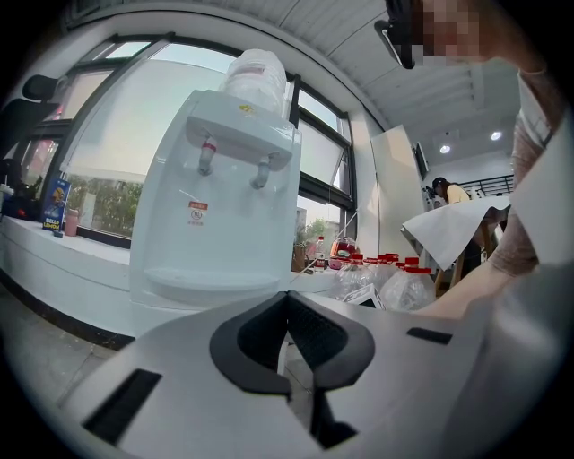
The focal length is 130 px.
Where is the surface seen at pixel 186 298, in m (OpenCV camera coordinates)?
(-0.156, 0.111, 0.169)

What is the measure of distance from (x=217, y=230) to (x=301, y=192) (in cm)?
97.8

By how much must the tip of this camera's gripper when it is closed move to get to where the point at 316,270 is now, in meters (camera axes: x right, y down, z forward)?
(0.174, 0.207, 0.680)

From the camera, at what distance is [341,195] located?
1.286 m

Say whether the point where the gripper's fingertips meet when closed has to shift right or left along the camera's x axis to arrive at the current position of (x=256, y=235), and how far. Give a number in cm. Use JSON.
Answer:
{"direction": "left", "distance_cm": 7.0}

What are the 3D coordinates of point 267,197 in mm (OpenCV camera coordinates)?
(-41, -66, 294)

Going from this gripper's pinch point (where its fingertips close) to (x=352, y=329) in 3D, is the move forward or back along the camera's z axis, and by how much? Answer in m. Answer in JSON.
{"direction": "back", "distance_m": 0.062}

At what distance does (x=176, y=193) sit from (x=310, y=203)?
3.870ft

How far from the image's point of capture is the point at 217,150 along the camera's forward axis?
0.238 meters

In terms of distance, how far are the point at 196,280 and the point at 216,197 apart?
6.00 inches

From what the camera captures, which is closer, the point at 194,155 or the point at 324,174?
the point at 194,155

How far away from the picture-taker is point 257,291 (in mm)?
227

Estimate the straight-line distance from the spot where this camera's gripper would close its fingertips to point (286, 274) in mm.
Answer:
174

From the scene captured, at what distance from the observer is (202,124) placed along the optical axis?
19.4cm

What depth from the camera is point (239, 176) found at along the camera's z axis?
0.266 m

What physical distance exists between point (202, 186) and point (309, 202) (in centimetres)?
112.6

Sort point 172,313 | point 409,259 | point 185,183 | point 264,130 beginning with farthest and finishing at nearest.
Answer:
point 409,259, point 264,130, point 185,183, point 172,313

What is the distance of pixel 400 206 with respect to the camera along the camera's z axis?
998mm

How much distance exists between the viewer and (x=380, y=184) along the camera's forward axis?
1.178 m

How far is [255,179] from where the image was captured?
282 millimetres

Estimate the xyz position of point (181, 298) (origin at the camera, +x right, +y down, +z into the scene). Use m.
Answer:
(-0.164, 0.111, 0.167)

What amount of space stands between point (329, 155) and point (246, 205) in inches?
59.48

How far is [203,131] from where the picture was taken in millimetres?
199

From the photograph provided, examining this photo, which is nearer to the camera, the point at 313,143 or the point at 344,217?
the point at 313,143

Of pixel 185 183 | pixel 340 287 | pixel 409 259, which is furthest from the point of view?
pixel 340 287

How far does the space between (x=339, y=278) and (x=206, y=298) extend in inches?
26.17

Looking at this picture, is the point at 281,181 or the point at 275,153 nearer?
the point at 275,153
